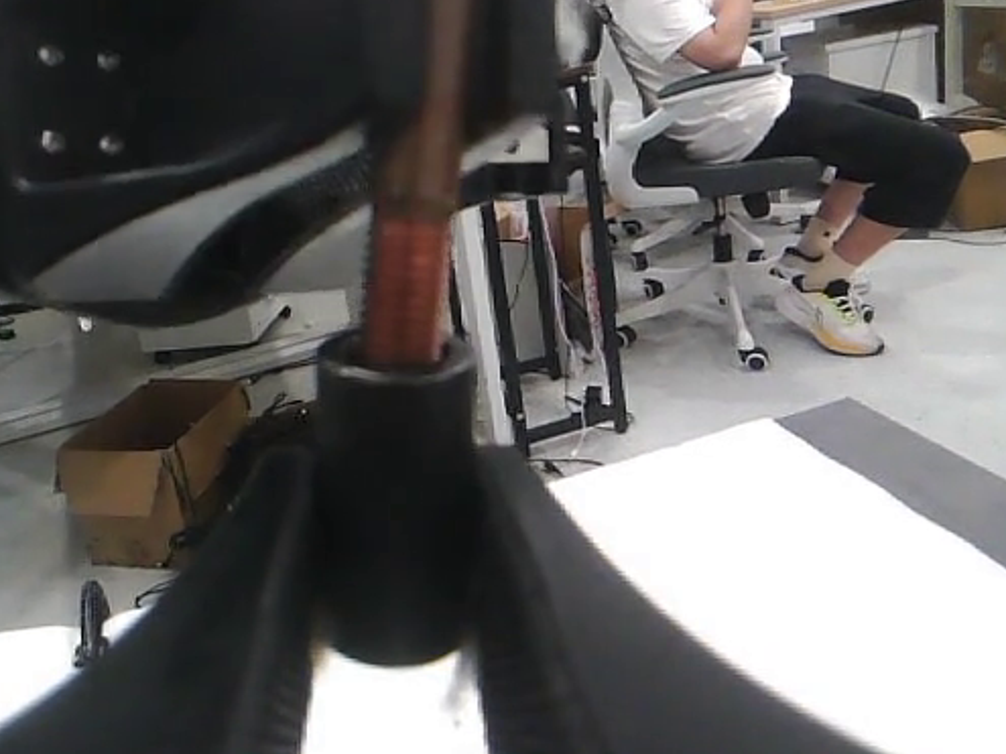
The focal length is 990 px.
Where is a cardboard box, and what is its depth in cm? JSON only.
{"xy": [139, 470], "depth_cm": 186.3}
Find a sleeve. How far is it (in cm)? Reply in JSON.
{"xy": [655, 9], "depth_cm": 223.2}
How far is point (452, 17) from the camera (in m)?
0.101
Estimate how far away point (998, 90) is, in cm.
318.5
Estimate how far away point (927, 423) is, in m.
2.025
